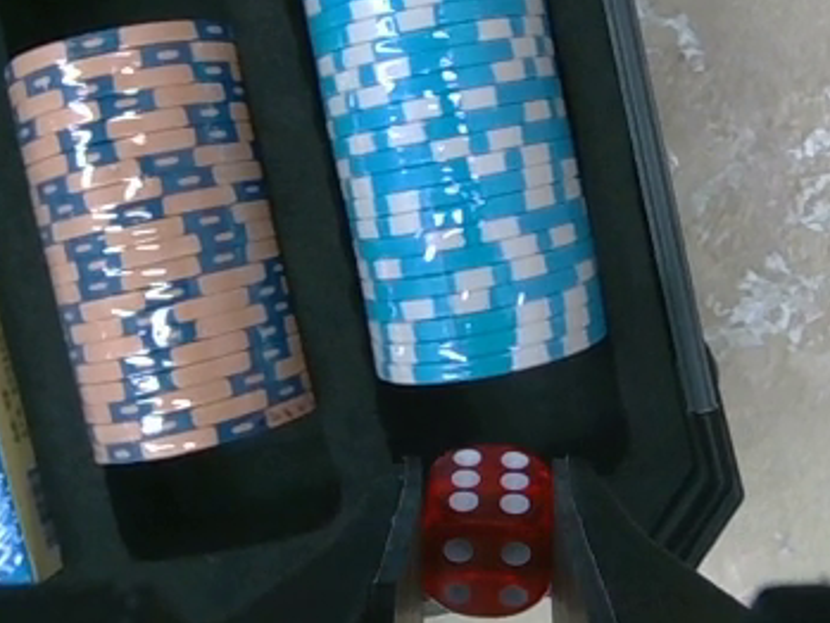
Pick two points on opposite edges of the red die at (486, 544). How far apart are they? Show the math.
Physical span: about 2.2 cm
Endpoints: (486, 445), (486, 617)
Apparent span = 617 - 445 = 172 px
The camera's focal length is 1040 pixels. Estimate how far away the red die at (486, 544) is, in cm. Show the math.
Depth = focal length * physical span / apparent span = 1040 * 2.2 / 172 = 13.3 cm
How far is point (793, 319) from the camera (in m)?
0.221
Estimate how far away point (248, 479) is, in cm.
18.6
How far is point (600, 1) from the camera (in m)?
0.171
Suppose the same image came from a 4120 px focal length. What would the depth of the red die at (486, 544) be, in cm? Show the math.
Depth = focal length * physical span / apparent span = 4120 * 2.2 / 172 = 52.7 cm
